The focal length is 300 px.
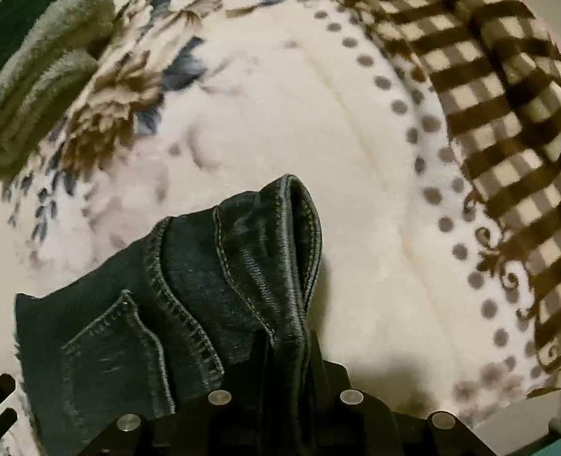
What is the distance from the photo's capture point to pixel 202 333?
0.390 feet

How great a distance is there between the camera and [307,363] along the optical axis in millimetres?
86

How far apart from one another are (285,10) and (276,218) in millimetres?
217

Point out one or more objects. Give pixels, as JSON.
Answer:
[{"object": "floral blanket", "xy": [360, 175]}, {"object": "brown checked blanket", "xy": [530, 136]}, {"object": "back pocket", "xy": [112, 355]}]

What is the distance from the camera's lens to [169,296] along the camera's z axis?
127 mm

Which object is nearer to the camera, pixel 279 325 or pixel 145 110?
pixel 279 325

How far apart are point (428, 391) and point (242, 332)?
0.334 feet

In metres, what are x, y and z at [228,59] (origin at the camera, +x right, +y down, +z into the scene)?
(-0.042, -0.139, 0.214)

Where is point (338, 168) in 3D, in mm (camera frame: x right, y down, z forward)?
(33, -34, 166)

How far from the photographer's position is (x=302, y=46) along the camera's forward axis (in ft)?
0.648

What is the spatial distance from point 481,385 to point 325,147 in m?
0.162

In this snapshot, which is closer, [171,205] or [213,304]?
[213,304]

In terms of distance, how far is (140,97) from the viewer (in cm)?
23.6

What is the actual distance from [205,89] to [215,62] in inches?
1.19

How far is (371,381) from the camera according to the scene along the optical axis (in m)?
0.135

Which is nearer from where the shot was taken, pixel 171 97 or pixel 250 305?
pixel 250 305

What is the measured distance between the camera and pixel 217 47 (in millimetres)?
223

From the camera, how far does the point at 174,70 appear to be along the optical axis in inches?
9.10
